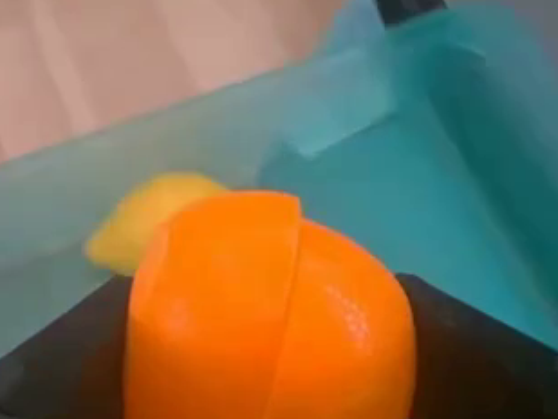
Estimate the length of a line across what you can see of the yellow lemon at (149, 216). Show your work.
Physical size ≈ 5.2 cm
Edges: (96, 264), (197, 174)
Size in the image = sqrt((197 - 96)^2 + (264 - 174)^2) = 135 px
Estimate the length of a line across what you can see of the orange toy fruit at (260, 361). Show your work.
Physical size ≈ 4.3 cm
Edges: (126, 350), (412, 374)
Size in the image = sqrt((412 - 126)^2 + (374 - 350)^2) = 287 px
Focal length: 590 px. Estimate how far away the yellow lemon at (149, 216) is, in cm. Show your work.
Depth = focal length * physical size / size in the image = 590 * 5.2 / 135 = 22.7 cm
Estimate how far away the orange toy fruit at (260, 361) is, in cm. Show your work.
Depth = focal length * physical size / size in the image = 590 * 4.3 / 287 = 8.8 cm
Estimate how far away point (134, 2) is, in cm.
28.9
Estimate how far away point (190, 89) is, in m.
0.28
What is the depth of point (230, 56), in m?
0.28
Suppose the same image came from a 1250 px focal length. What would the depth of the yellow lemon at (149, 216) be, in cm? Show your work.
Depth = focal length * physical size / size in the image = 1250 * 5.2 / 135 = 48.1 cm
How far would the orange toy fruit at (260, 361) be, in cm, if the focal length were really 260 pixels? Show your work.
Depth = focal length * physical size / size in the image = 260 * 4.3 / 287 = 3.9 cm
